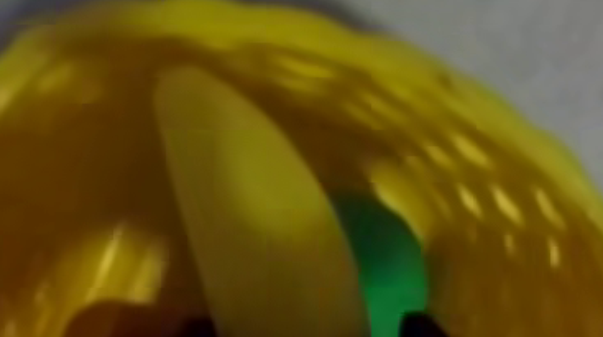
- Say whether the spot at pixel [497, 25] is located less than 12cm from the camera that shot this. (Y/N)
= N.
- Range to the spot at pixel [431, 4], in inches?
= 10.7
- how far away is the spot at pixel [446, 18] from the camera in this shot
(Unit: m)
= 0.274
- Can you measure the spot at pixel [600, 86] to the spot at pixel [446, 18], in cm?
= 8.6
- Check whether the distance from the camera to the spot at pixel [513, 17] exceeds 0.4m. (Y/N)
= N.
